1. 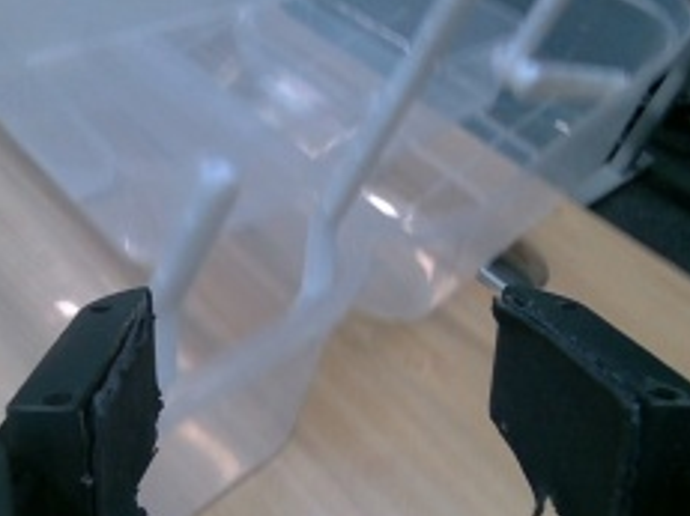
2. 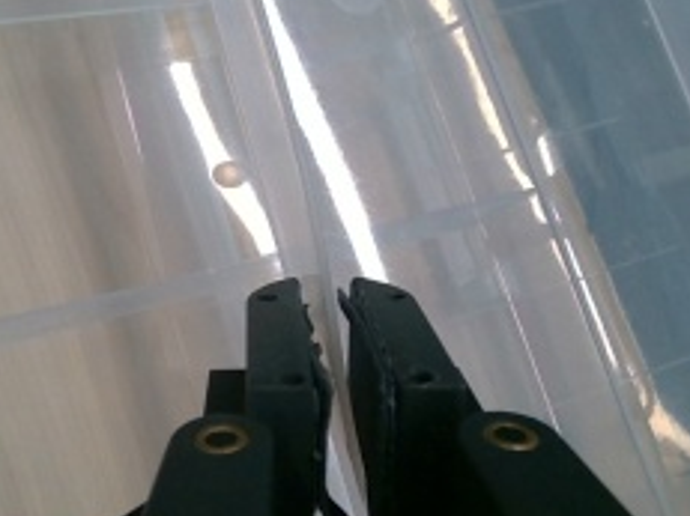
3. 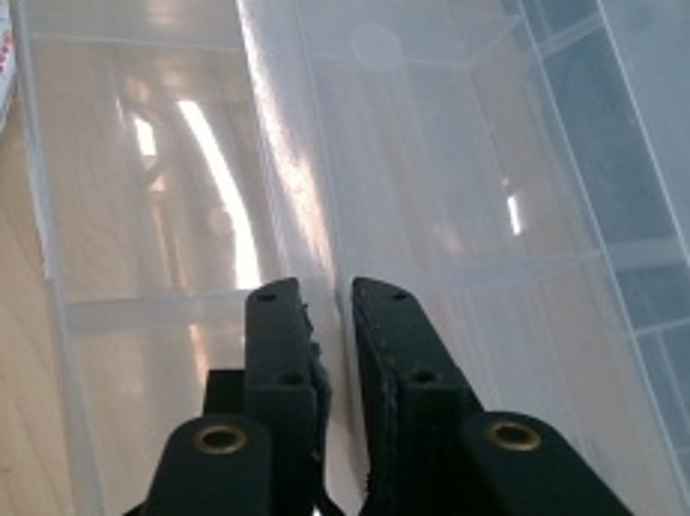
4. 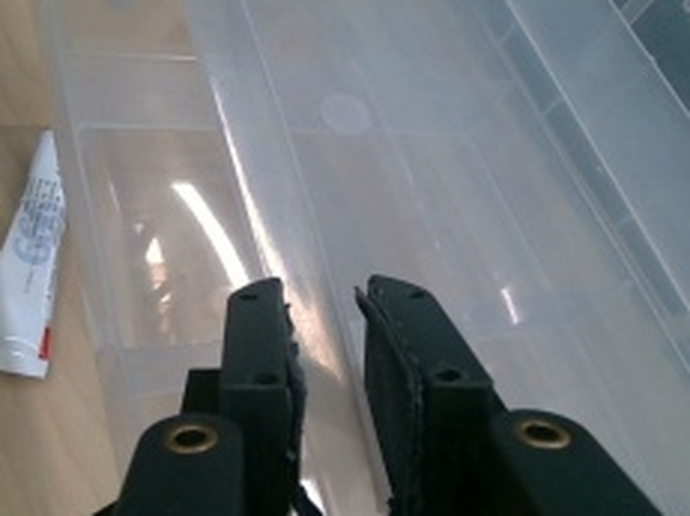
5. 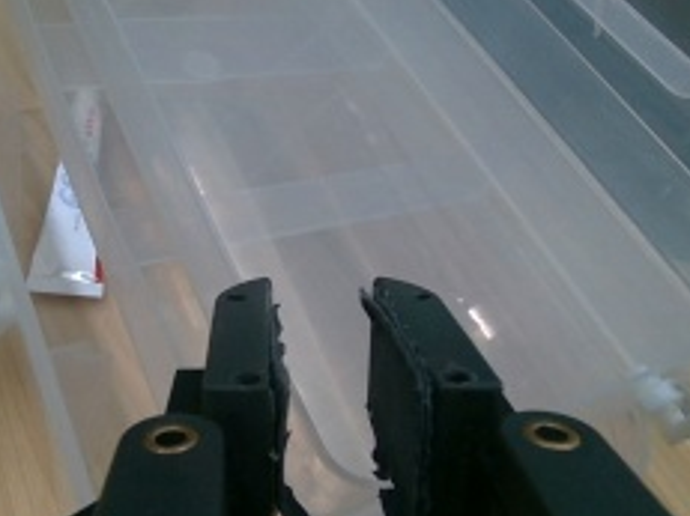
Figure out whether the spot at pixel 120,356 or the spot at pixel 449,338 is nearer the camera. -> the spot at pixel 449,338
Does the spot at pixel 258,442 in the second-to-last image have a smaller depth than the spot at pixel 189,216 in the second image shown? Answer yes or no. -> yes
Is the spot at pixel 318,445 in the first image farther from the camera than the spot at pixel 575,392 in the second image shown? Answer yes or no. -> no
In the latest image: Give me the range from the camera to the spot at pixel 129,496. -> approx. 0.058m
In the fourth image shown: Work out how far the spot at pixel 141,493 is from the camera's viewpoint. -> approx. 0.058m
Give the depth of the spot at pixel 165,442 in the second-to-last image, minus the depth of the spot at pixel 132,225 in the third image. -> -0.222m
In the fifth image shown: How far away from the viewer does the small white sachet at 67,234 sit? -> approx. 0.301m
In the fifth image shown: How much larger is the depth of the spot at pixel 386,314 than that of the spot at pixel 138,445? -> approx. 0.031m
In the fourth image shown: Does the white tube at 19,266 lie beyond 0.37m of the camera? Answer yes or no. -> no
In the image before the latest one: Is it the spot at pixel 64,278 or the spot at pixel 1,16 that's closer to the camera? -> the spot at pixel 64,278
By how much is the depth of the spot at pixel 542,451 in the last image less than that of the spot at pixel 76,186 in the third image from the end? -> 0.213m
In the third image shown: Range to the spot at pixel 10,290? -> approx. 0.258m
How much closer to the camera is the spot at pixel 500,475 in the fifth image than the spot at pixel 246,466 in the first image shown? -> 0.178m
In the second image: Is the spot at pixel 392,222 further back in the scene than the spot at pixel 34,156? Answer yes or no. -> yes
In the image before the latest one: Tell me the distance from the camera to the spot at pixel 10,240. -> approx. 0.262m
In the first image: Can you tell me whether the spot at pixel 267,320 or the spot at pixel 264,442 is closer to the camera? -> the spot at pixel 264,442
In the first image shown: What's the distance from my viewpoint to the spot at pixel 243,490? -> approx. 0.242m
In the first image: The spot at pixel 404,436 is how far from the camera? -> approx. 0.276m
